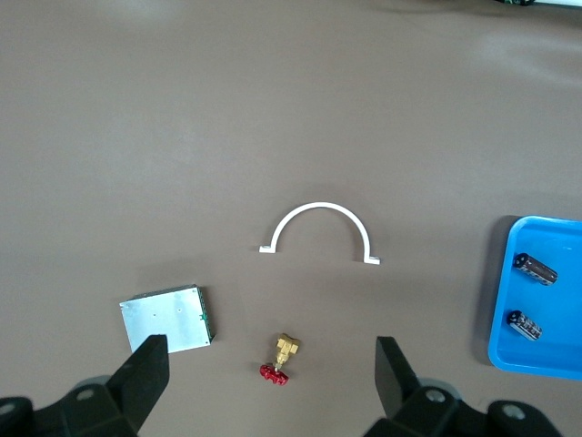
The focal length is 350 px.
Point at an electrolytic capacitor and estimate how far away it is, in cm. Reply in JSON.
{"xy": [524, 263], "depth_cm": 57.3}
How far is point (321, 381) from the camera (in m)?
0.618
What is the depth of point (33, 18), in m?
0.570
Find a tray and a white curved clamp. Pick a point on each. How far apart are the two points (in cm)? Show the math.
Tray: at (552, 240), depth ≈ 59.8 cm
White curved clamp: at (265, 249), depth ≈ 57.7 cm
Difference in the image plane ≈ 48.8 cm
Depth difference = 59.8 - 57.7 = 2.1 cm
Distance = √(difference in the image plane² + depth difference²) = √(48.8² + 2.1²) = 48.8 cm
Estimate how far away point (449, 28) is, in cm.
57.4
